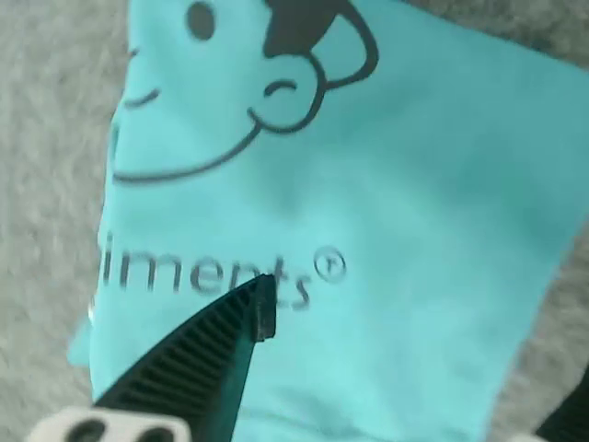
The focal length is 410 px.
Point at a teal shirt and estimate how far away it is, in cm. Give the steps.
Position in the image: (386, 183)
Opposite edges: (105, 184), (558, 263)
Size in pixels = sqrt((558 - 105)**2 + (263 - 184)**2) = 460 px
True size ~ 17.4 cm
Depth = focal length * true size / size in pixels = 410 * 17.4 / 460 = 15.5 cm
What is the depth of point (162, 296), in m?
0.165
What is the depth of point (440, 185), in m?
0.148
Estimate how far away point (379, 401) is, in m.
0.176
